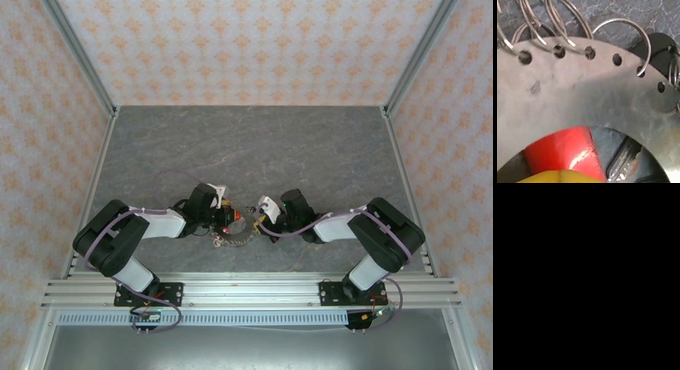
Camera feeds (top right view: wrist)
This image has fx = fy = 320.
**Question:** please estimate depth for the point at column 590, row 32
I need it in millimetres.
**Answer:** 110 millimetres or so.

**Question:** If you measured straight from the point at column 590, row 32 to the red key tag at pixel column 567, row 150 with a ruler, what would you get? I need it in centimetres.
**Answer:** 4.2 centimetres or so.

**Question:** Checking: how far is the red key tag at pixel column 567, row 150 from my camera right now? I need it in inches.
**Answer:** That's 3.7 inches.

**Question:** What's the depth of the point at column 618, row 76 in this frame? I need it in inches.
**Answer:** Approximately 4.2 inches.

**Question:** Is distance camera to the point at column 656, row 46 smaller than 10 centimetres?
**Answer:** Nope.

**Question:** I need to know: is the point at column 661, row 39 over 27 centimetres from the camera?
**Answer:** Nope.

